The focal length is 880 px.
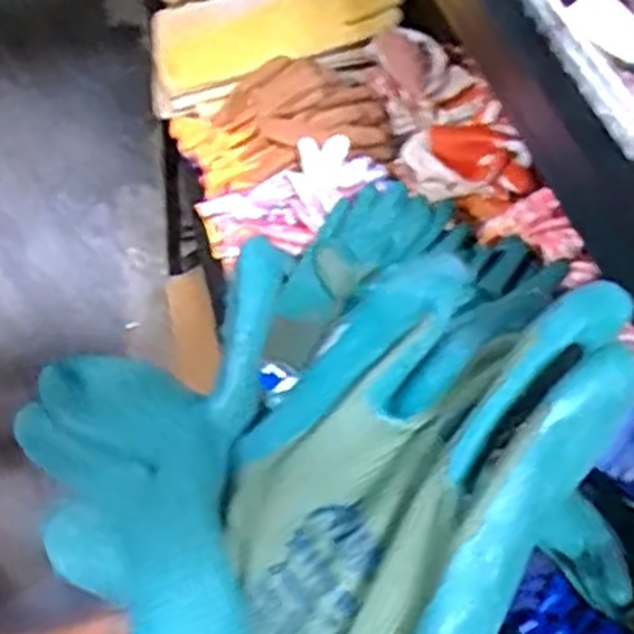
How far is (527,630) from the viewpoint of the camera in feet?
2.213

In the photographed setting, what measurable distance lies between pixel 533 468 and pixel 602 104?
1.429 feet

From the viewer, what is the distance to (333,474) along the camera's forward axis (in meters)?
0.243

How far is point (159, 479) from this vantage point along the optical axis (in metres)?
0.274

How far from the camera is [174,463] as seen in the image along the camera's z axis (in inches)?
10.68

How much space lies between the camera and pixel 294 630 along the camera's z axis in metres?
0.237

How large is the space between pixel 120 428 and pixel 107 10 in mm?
2479

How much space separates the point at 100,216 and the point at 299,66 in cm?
102.0

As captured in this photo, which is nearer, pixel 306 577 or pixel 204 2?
pixel 306 577

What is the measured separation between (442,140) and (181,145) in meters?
0.329

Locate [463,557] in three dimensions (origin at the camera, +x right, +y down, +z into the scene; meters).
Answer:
(0.032, 0.052, 0.199)

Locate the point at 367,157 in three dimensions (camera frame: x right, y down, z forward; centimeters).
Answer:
(5.9, -18.6, 101.8)

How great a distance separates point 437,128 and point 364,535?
0.873 meters

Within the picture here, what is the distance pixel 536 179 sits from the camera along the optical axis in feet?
3.200

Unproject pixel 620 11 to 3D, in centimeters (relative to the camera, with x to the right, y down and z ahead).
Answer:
(21.3, -21.4, 60.5)

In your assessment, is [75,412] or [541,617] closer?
[75,412]

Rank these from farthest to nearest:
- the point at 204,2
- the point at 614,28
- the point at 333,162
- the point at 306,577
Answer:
1. the point at 204,2
2. the point at 333,162
3. the point at 614,28
4. the point at 306,577

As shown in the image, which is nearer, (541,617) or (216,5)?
(541,617)

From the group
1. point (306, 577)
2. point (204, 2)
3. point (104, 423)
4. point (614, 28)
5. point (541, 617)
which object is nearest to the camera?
point (306, 577)

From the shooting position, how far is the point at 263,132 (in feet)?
3.380

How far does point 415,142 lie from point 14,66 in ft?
6.035

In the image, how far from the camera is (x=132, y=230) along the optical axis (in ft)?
6.348

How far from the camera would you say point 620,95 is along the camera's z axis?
0.572 metres
